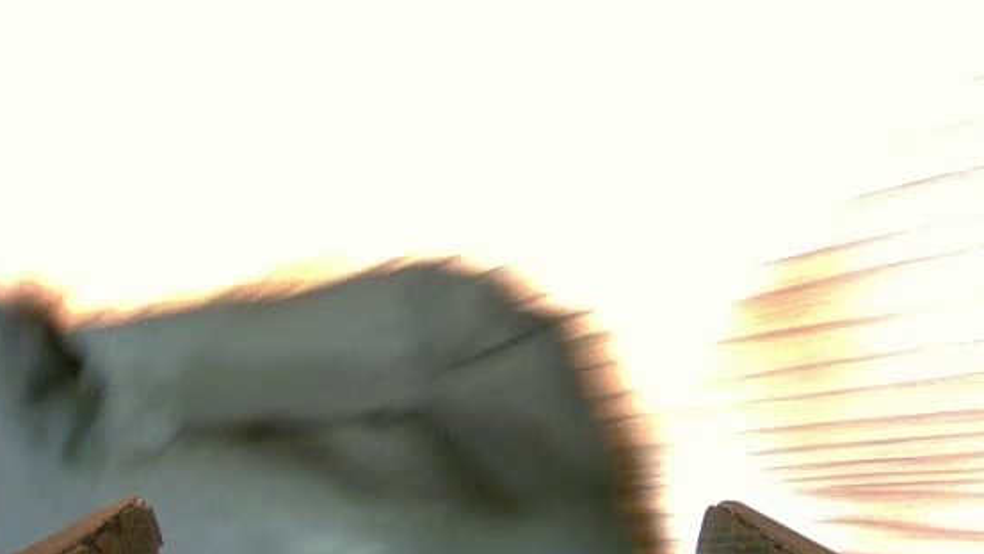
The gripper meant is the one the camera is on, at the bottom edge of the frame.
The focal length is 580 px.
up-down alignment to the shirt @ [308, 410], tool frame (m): down by 0.062
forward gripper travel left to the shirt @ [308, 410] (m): 0.129
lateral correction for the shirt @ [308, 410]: left
